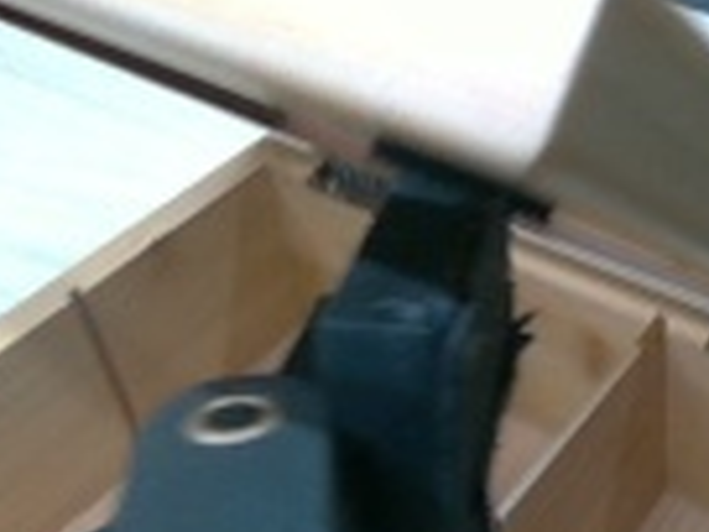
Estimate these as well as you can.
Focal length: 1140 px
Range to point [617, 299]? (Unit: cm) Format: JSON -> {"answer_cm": 28.4}
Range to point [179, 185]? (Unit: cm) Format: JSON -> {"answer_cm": 49.0}
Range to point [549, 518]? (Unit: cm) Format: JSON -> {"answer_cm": 26.5}
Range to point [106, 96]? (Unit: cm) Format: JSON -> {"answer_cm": 55.2}
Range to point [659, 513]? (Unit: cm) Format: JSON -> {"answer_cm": 31.5}
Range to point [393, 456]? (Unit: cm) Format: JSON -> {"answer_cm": 7.5}
